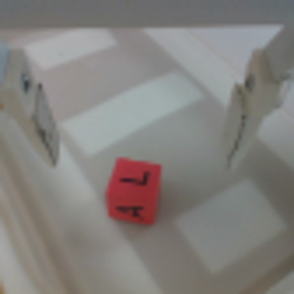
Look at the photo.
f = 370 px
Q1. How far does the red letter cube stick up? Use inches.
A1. Its top is 1.5 inches up.

